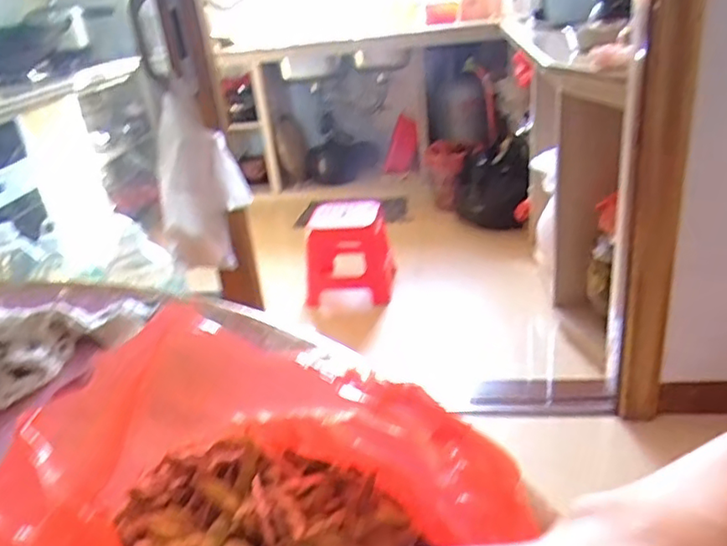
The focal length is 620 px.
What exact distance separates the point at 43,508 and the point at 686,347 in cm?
154.1

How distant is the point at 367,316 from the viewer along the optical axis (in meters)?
2.070

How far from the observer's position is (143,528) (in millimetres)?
338

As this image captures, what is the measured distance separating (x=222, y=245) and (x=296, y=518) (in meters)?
1.096

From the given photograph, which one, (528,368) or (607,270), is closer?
(607,270)

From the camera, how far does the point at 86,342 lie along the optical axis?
1.932 feet

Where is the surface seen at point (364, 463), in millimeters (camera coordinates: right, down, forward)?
(1, 110, 358)

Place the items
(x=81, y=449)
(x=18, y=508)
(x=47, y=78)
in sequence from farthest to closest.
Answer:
(x=47, y=78) > (x=81, y=449) > (x=18, y=508)

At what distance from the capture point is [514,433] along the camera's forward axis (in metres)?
1.536

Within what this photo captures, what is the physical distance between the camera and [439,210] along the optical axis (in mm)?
2896

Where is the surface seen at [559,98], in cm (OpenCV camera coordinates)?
(50.6, -45.0, 159.9)

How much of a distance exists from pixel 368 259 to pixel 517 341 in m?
0.578

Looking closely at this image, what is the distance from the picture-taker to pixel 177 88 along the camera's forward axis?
1235 millimetres

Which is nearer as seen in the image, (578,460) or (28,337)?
(28,337)

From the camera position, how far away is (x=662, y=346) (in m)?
1.469

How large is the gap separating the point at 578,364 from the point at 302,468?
4.733 ft

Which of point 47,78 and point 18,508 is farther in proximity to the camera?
point 47,78

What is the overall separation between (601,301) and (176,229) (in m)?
1.073

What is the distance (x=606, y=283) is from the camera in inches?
62.11

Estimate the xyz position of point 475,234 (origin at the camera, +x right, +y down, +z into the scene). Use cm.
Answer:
(44.4, -15.4, 246.3)

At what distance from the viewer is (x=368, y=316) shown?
2.075 metres

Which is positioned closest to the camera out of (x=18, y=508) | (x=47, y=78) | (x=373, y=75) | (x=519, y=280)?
(x=18, y=508)

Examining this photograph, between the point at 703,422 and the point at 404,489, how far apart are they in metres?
1.366
